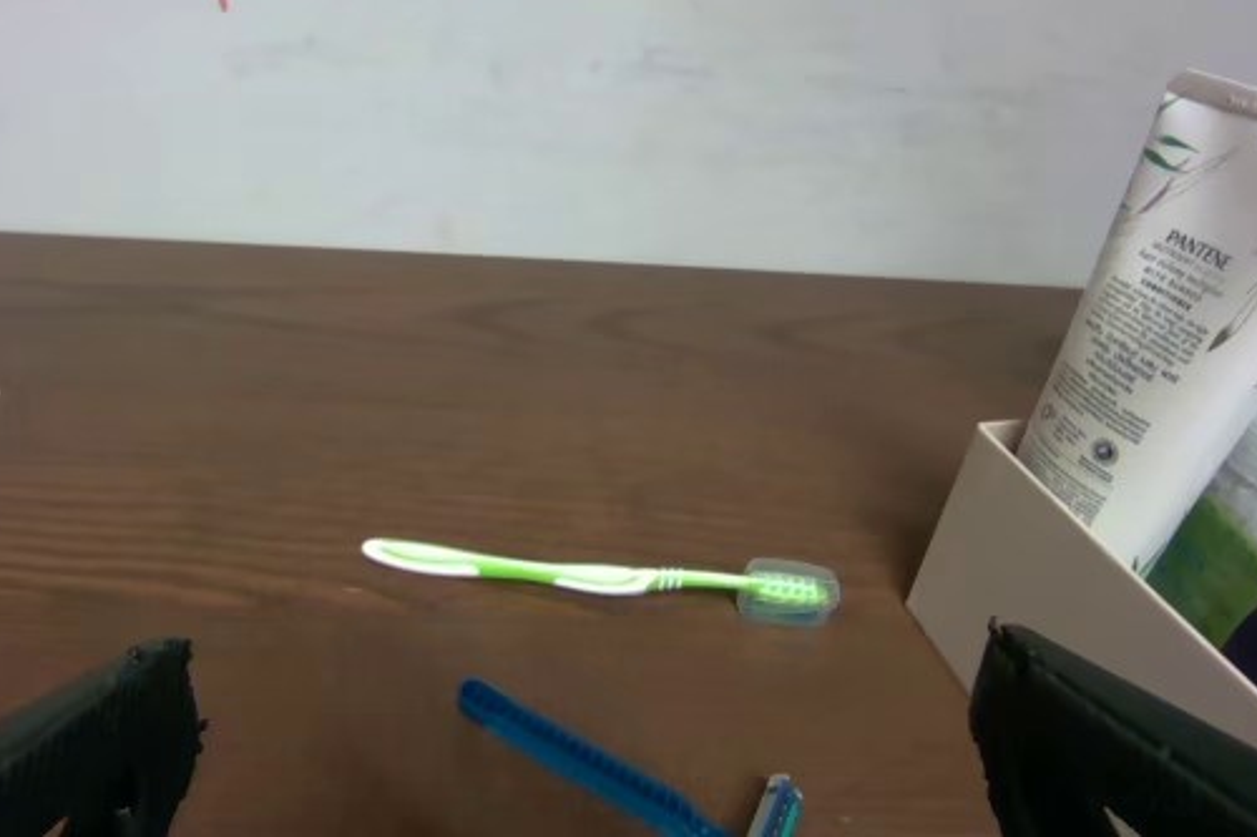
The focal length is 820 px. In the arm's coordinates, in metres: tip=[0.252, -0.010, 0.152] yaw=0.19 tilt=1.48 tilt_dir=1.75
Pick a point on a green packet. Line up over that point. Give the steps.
Green packet: pixel (1213, 576)
Going straight down, the gripper lands: below the picture
Gap right in the picture ≈ 0.205 m
Gap up in the picture ≈ 0.116 m
Picture right, in the arm's axes = (cos(yaw), sin(yaw)) = (cos(0.19), sin(0.19)) = (0.982, 0.189)
Picture up, in the arm's axes = (-sin(yaw), cos(yaw)) = (-0.189, 0.982)
Move = gap right × picture right + gap up × picture up = 0.205 × (0.982, 0.189) + 0.116 × (-0.189, 0.982) = (0.179, 0.153) m
New position = tip + move = (0.252, -0.010) + (0.179, 0.153) = (0.431, 0.143) m
Distance to move = √(0.179² + 0.153²) = 0.235 m
Already lined up (within 0.02 m)? 0.235 ≥ 0.02, so no
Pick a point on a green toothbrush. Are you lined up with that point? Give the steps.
Green toothbrush: pixel (790, 594)
Going straight down, the gripper lands: below the picture
Gap right in the picture ≈ 0.100 m
Gap up in the picture ≈ 0.164 m
Picture right, in the arm's axes = (cos(yaw), sin(yaw)) = (cos(0.19), sin(0.19)) = (0.982, 0.189)
Picture up, in the arm's axes = (-sin(yaw), cos(yaw)) = (-0.189, 0.982)
Move = gap right × picture right + gap up × picture up = 0.100 × (0.982, 0.189) + 0.164 × (-0.189, 0.982) = (0.067, 0.180) m
New position = tip + move = (0.252, -0.010) + (0.067, 0.180) = (0.319, 0.170) m
Distance to move = √(0.067² + 0.180²) = 0.192 m
Lined up (within 0.02 m)? 0.192 ≥ 0.02, so no
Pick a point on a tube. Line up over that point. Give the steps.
Tube: pixel (1235, 245)
Going straight down, the gripper lands: below the picture
Gap right in the picture ≈ 0.178 m
Gap up in the picture ≈ 0.141 m
Picture right, in the arm's axes = (cos(yaw), sin(yaw)) = (cos(0.19), sin(0.19)) = (0.982, 0.189)
Picture up, in the arm's axes = (-sin(yaw), cos(yaw)) = (-0.189, 0.982)
Move = gap right × picture right + gap up × picture up = 0.178 × (0.982, 0.189) + 0.141 × (-0.189, 0.982) = (0.148, 0.172) m
New position = tip + move = (0.252, -0.010) + (0.148, 0.172) = (0.400, 0.162) m
Distance to move = √(0.148² + 0.172²) = 0.227 m
Already lined up (within 0.02 m)? 0.227 ≥ 0.02, so no
